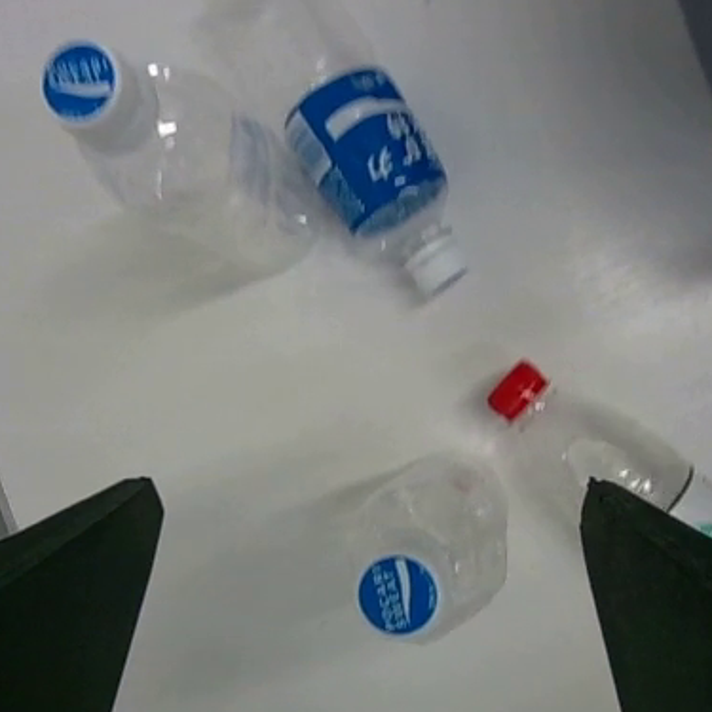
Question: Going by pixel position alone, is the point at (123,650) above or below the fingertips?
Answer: In the 2D image, the point at (123,650) is below the fingertips.

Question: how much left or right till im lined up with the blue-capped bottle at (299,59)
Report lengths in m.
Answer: Estimate: 0.047 m left.

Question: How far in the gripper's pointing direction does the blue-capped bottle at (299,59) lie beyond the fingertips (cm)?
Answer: 35.0 cm ahead.

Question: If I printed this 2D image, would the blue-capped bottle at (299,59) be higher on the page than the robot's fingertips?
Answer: Yes.

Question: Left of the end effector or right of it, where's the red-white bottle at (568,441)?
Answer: I'm going with right.

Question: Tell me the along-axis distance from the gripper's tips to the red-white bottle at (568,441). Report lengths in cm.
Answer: Still 17.3 cm.

